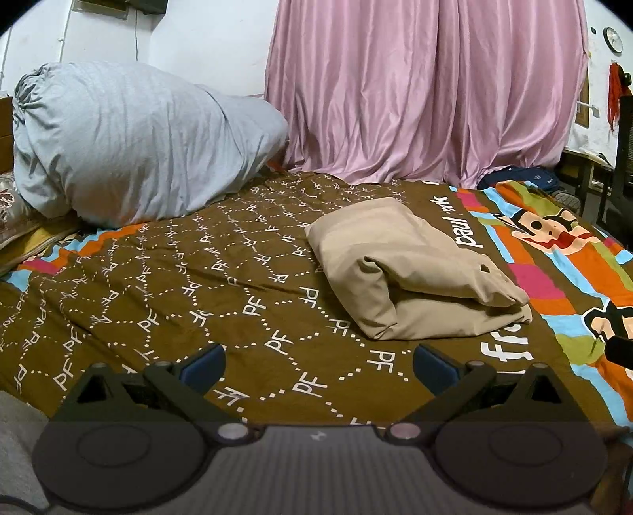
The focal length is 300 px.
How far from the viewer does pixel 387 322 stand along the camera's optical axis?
0.30 metres

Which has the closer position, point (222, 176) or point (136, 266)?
point (136, 266)

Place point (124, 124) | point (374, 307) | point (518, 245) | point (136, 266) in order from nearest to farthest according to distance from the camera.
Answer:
1. point (374, 307)
2. point (136, 266)
3. point (124, 124)
4. point (518, 245)

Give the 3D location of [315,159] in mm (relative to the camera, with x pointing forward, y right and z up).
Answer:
(1327, -23, 552)

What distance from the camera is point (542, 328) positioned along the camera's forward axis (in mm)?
315

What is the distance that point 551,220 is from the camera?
74.1 cm

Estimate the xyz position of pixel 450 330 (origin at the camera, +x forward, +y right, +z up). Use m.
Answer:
(0.306, 0.148, -0.062)

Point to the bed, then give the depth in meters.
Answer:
(165, 301), 0.350 meters

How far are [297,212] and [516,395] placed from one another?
686mm

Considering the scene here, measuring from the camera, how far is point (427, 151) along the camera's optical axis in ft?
4.05

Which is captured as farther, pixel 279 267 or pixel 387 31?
pixel 387 31

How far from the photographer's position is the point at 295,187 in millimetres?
975

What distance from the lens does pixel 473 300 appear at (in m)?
0.32

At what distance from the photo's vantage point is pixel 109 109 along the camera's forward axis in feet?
1.56

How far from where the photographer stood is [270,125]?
0.94 m

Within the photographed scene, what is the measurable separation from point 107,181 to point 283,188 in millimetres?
576

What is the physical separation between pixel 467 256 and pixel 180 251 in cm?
49.7

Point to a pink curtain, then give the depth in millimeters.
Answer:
(428, 90), 1062 millimeters

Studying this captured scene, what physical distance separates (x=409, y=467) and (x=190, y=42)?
1.94 m

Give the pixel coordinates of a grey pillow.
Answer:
[131, 143]

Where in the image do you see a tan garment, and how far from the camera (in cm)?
[412, 273], 28.5 cm
